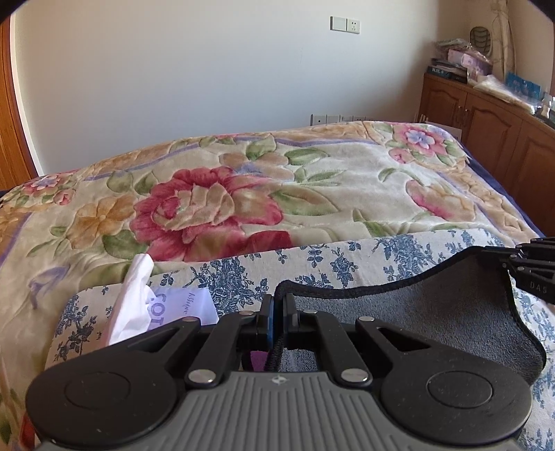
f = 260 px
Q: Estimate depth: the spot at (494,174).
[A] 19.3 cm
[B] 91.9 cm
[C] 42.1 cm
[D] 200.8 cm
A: [B]
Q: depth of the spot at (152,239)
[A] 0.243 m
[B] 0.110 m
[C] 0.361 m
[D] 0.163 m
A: [C]
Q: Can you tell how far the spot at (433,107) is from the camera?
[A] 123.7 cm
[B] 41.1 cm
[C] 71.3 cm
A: [A]
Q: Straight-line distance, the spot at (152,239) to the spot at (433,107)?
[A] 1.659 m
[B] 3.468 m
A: [A]
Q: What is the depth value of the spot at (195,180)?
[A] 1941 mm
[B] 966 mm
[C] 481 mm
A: [C]
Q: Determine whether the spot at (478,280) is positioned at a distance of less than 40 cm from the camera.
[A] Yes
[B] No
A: [A]
